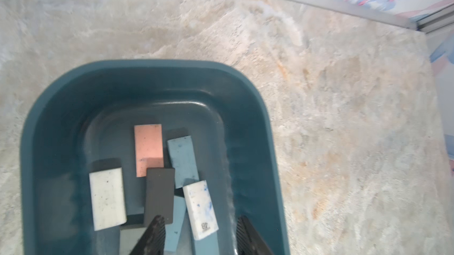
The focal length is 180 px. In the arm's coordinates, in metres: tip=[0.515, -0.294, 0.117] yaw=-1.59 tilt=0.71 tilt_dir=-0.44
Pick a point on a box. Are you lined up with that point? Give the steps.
Box: at (33, 152)
Spot straight below the gripper: (176, 194)
Offset right in the picture ~ -0.088 m
Offset up in the picture ~ 0.034 m
Picture right, in the arm's axes = (cos(yaw), sin(yaw)) = (cos(-1.59), sin(-1.59)) = (-0.019, -1.000)
Picture up, in the arm's axes = (-sin(yaw), cos(yaw)) = (1.000, -0.019)
Move = offset right * picture right + offset up * picture up = -0.088 * (-0.019, -1.000) + 0.034 * (1.000, -0.019) = (0.036, 0.087) m
Goal = tip + move = (0.515, -0.294) + (0.036, 0.087) = (0.551, -0.207) m
Distance to move = sqrt(0.036**2 + 0.087**2) = 0.094 m
Lined up (within 0.02 m)? 0.094 >= 0.02, so no
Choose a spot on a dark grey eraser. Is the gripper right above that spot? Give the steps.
Dark grey eraser: at (159, 196)
Spot straight below the gripper: (176, 194)
Offset right in the picture ~ -0.015 m
Offset up in the picture ~ 0.000 m
Picture right, in the arm's axes = (cos(yaw), sin(yaw)) = (cos(-1.59), sin(-1.59)) = (-0.019, -1.000)
Picture up, in the arm's axes = (-sin(yaw), cos(yaw)) = (1.000, -0.019)
Move = offset right * picture right + offset up * picture up = -0.015 * (-0.019, -1.000) + 0.000 * (1.000, -0.019) = (0.000, 0.015) m
Goal = tip + move = (0.515, -0.294) + (0.000, 0.015) = (0.515, -0.279) m
Distance to move = sqrt(0.000**2 + 0.015**2) = 0.015 m
Lined up (within 0.02 m)? 0.015 < 0.02, so yes
